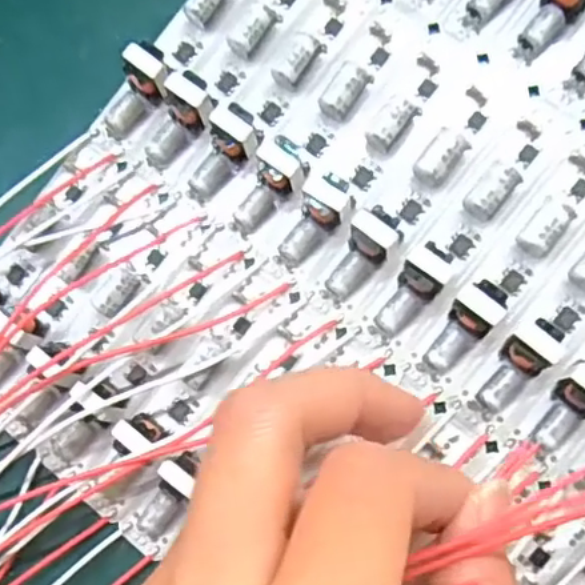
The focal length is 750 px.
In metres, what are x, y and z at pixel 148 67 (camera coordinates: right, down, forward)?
(-0.037, -0.057, 0.194)

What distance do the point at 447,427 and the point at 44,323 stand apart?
0.107 m

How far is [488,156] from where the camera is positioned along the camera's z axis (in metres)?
0.194

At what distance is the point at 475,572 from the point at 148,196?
124mm

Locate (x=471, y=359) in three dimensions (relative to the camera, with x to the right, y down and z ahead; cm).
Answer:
(4.3, 1.7, 18.5)

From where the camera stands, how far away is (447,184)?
193 mm

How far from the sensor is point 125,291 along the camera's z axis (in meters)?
0.189

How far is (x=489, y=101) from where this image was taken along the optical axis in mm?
197

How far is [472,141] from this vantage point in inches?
7.69

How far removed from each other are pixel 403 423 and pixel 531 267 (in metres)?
0.055

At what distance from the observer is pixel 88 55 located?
8.28 inches

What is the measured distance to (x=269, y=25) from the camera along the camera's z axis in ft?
0.669

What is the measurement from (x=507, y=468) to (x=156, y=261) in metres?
0.102

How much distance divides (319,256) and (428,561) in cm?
8.3

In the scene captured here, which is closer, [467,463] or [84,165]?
[467,463]

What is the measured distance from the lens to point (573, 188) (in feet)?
0.624

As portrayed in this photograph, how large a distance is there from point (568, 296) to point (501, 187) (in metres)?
0.031

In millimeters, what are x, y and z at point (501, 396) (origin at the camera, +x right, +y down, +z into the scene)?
(48, 24, 176)

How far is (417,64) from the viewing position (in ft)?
0.658

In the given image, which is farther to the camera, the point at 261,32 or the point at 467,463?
the point at 261,32

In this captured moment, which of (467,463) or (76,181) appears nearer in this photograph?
(467,463)
